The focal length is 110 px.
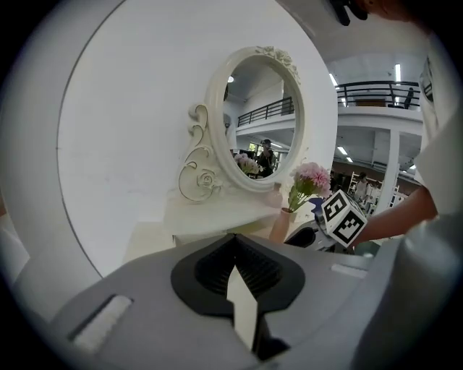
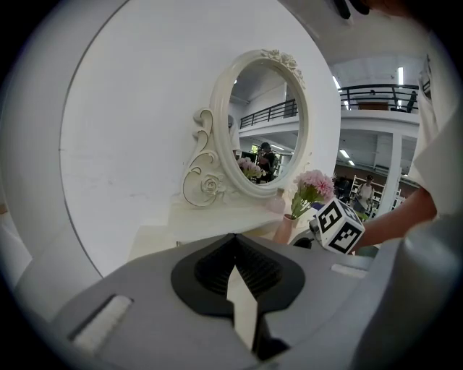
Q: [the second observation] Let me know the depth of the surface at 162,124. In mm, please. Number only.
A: 269
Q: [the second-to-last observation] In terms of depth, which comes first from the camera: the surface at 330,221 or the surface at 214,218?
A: surface at 330,221
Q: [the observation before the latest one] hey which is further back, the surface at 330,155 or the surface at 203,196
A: surface at 330,155
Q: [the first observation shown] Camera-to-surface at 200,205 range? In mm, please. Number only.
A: 370
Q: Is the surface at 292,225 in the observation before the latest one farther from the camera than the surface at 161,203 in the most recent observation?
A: Yes.
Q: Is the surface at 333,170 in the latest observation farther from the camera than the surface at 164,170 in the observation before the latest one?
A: Yes.
